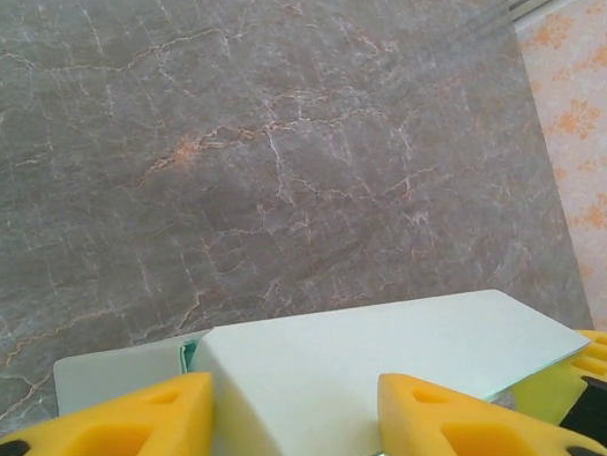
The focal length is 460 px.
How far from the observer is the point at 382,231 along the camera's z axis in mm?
327

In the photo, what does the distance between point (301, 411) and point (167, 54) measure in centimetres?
20.8

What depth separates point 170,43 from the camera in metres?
0.239

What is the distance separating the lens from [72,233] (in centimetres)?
18.3

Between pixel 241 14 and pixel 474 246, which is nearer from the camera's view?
pixel 241 14

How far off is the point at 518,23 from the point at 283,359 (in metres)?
0.779

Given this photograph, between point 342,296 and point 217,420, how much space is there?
19.7 centimetres

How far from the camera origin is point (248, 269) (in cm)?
23.9

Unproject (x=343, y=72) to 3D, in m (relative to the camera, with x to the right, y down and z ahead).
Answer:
(0.030, -0.117, 0.342)

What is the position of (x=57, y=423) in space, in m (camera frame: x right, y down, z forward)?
(-0.038, 0.030, 0.068)

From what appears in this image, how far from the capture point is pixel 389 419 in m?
0.084

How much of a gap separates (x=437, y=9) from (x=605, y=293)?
433mm

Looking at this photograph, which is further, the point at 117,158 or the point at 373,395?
the point at 117,158

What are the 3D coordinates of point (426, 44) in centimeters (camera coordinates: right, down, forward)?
(12.1, -18.1, 45.1)

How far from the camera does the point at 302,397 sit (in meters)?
0.092

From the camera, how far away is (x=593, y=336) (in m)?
0.194

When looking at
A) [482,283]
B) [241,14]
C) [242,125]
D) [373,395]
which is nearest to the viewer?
[373,395]

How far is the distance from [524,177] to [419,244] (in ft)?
0.870

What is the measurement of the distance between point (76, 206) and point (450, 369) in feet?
0.513

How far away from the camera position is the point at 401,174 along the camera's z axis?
0.362m

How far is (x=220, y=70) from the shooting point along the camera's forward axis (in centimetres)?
25.9

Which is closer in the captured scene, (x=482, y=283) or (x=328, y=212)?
(x=328, y=212)

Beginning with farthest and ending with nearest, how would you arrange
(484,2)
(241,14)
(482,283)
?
(484,2)
(482,283)
(241,14)
